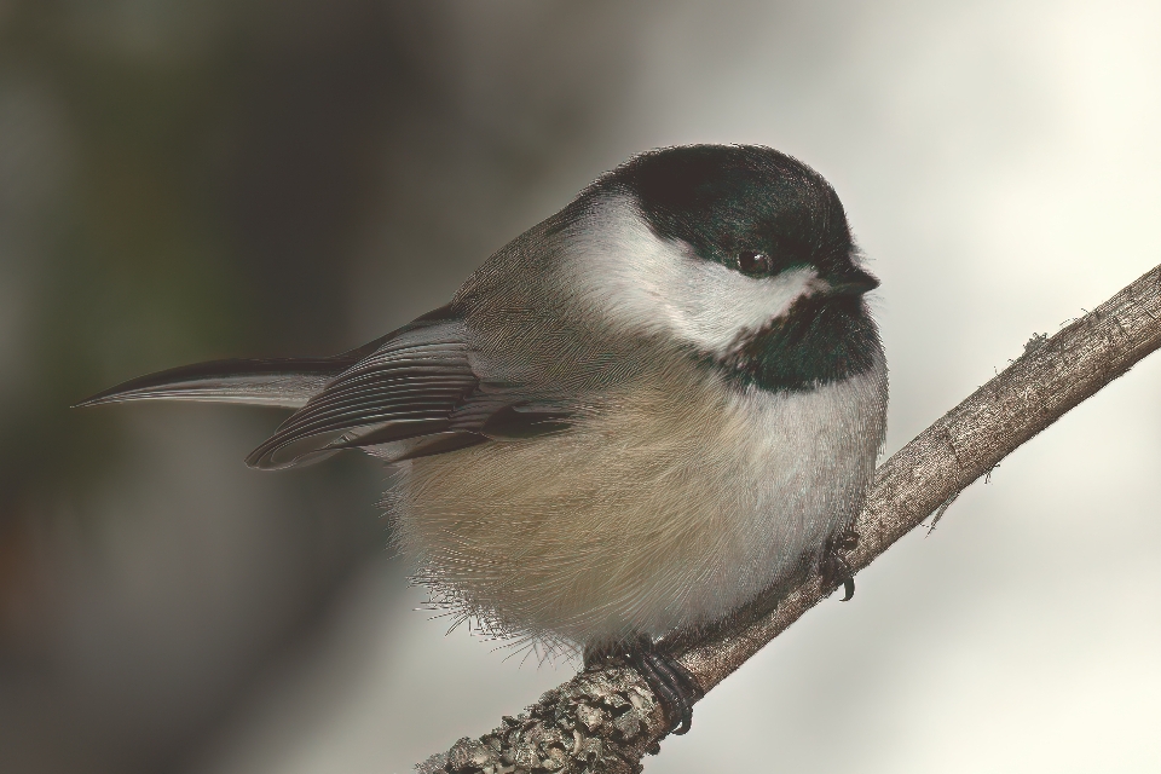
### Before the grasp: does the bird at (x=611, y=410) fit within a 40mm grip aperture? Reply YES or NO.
NO

